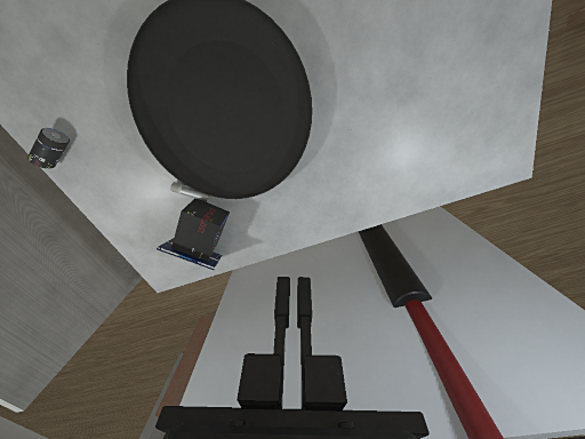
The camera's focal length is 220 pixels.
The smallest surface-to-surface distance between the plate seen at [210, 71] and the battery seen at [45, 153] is 0.137 m.
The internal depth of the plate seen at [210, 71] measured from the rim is 0.026 m.
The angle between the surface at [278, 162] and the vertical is 71°.
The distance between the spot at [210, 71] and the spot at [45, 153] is 0.302 m.
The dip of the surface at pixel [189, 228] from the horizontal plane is 0°.
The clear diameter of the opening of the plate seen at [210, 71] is 0.264 m.
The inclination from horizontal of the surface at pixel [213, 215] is 90°.
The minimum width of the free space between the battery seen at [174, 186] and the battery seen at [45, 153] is 0.170 m.
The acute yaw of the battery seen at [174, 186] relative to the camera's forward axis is 74°.
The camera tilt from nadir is 28°.
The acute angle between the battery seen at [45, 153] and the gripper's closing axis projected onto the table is 43°.
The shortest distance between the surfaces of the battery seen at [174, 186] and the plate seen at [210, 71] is 0.010 m.
